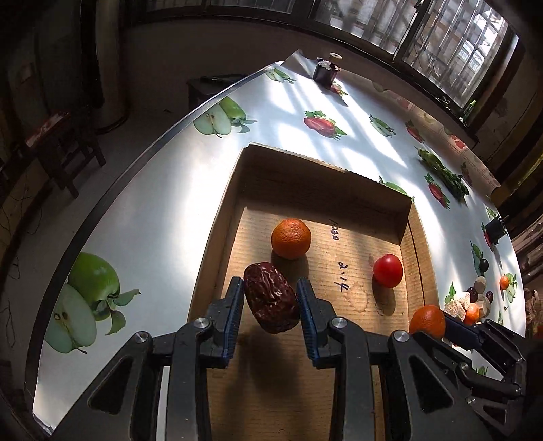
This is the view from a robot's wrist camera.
the wrinkled dark-red date seen at (x=270, y=302) to the brown cardboard box seen at (x=343, y=285) dist: 96 millimeters.
Distance (pixel (x=415, y=247), pixel (x=257, y=346)): 183 millimeters.
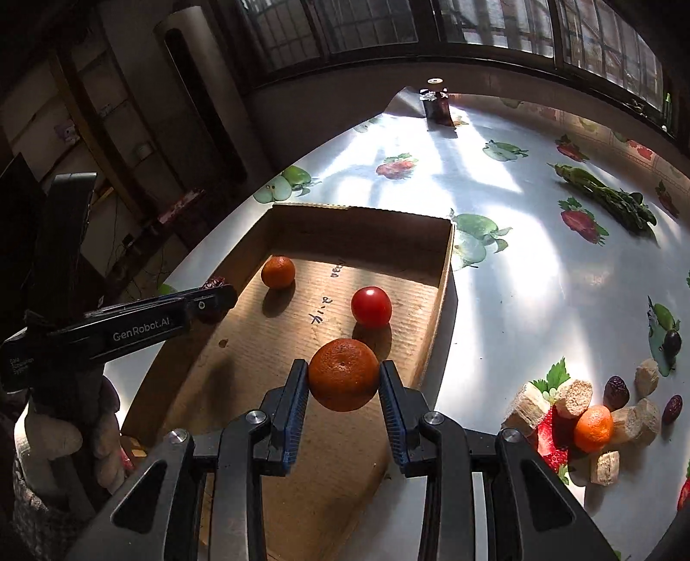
pixel (x=323, y=94) to the round orange tangerine seen at (x=343, y=374) dist: 1603 millimeters.
Distance (pixel (x=398, y=250), pixel (x=300, y=260)): 98 millimeters.
